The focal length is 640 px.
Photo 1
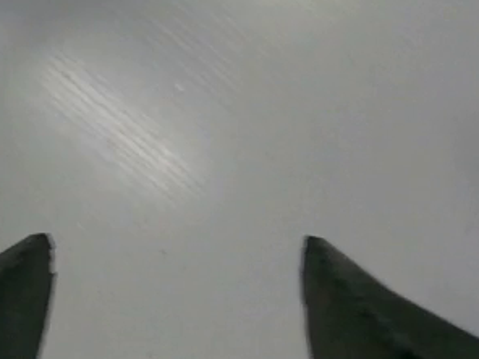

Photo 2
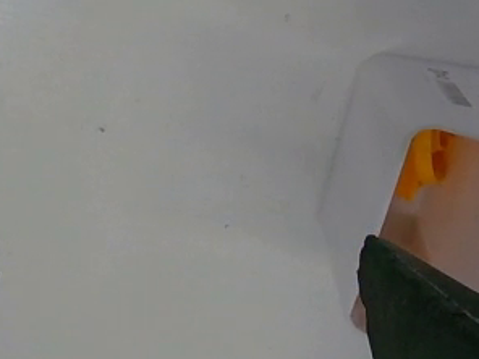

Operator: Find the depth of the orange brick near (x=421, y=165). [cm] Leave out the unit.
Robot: 28.0
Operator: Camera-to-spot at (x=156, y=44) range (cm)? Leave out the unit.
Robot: 26.4
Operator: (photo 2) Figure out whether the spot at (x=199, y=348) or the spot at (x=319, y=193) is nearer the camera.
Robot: spot at (x=319, y=193)
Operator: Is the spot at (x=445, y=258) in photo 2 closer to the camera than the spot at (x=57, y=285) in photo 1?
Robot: Yes.
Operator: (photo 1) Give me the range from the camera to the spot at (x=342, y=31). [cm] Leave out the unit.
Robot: 35.1
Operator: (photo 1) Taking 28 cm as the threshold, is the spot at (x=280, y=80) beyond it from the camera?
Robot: Yes.
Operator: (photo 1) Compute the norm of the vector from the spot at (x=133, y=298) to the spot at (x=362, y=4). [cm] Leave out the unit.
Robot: 22.3
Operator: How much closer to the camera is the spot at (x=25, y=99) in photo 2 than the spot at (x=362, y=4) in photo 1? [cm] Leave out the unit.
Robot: 7.5
